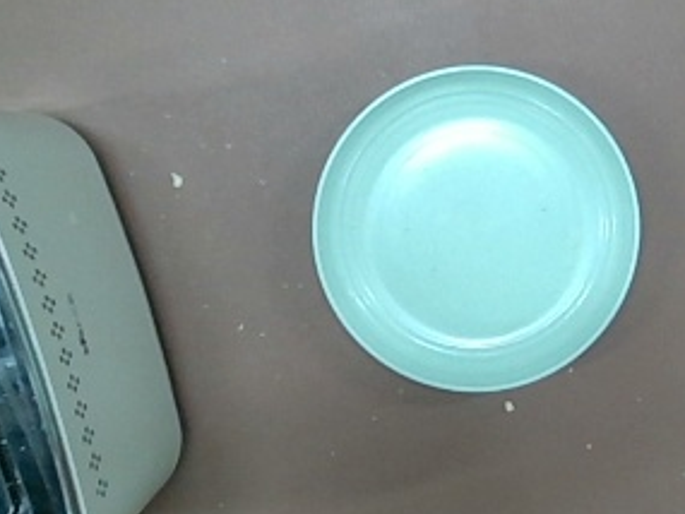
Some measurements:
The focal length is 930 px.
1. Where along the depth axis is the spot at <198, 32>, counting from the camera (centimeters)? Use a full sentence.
The z-distance from the camera to the spot at <198, 32> is 59.1 cm.
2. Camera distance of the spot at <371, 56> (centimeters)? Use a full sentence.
From the viewpoint of this photo, the spot at <371, 56> is 58.1 cm away.
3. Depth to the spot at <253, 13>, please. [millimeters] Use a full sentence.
The spot at <253, 13> sits 586 mm from the camera.
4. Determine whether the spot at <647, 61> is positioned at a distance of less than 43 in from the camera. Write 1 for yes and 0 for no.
1
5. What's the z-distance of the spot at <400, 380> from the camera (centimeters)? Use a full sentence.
The z-distance from the camera to the spot at <400, 380> is 60.1 cm.
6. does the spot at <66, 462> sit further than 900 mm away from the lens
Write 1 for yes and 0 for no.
0
